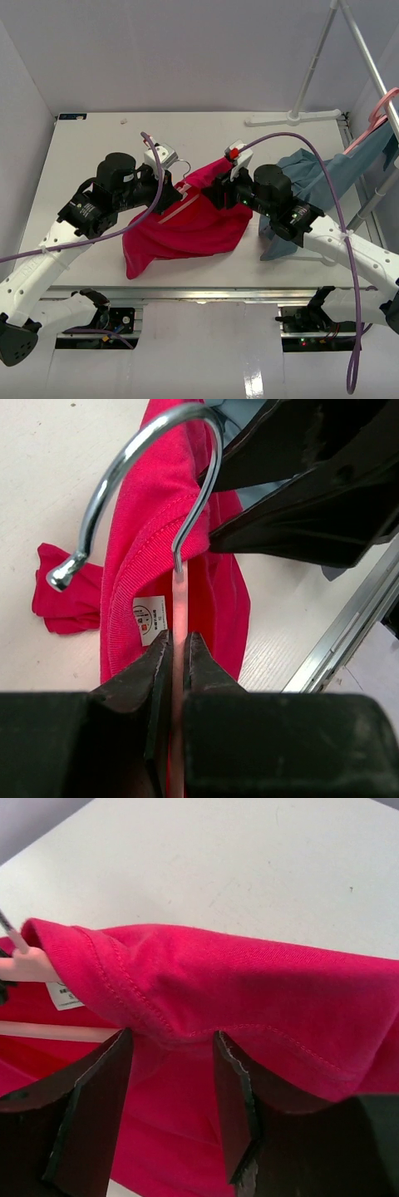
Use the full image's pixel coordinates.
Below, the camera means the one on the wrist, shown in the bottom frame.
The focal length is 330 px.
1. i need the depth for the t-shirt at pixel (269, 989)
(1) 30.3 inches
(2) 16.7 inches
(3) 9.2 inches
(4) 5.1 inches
4
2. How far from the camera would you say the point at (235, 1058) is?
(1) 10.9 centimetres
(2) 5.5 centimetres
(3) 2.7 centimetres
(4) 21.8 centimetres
1
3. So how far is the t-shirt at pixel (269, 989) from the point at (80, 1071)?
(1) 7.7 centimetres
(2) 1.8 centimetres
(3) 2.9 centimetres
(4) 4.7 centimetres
1
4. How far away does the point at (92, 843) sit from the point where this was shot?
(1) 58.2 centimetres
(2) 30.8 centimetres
1
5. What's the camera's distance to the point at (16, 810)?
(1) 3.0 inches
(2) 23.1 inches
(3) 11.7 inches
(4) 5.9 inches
2
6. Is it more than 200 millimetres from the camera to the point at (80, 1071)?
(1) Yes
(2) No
2
